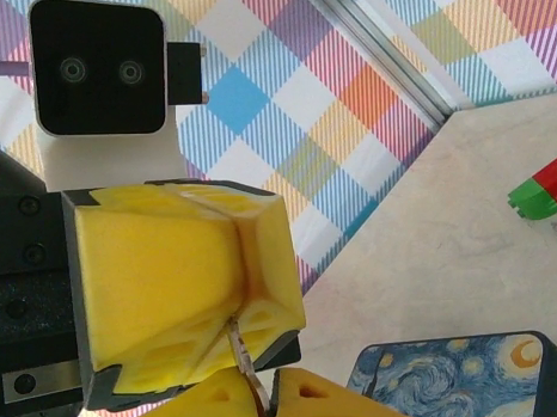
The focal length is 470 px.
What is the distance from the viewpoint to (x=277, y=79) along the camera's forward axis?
827 millimetres

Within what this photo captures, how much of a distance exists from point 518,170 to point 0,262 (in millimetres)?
580

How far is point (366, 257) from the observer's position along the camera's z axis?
2.337 feet

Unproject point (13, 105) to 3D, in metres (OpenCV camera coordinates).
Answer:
(-0.412, -0.160, 0.714)

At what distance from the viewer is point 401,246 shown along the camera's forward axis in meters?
0.659

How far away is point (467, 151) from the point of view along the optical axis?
701 millimetres

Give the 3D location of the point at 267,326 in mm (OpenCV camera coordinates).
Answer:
(-3, 26, 101)

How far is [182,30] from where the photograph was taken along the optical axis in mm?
777

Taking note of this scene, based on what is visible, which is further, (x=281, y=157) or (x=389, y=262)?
(x=281, y=157)

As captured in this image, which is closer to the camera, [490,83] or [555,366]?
[555,366]

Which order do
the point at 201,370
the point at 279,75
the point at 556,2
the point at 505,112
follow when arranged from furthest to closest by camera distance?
the point at 279,75
the point at 505,112
the point at 556,2
the point at 201,370

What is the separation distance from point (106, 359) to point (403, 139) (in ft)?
2.851

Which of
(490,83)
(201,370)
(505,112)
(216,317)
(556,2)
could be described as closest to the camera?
(216,317)

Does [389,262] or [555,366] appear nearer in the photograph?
[555,366]

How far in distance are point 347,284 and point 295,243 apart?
0.181m

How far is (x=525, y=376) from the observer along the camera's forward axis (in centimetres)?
28.9

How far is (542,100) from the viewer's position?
64.4cm

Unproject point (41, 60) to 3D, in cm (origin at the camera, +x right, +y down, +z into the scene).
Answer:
(-7.3, -4.6, 14.2)

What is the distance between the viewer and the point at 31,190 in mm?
210

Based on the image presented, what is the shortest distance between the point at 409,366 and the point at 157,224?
13.00 inches

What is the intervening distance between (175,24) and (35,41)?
2.262ft

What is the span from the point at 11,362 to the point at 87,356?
0.057m

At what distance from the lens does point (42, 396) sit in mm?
139
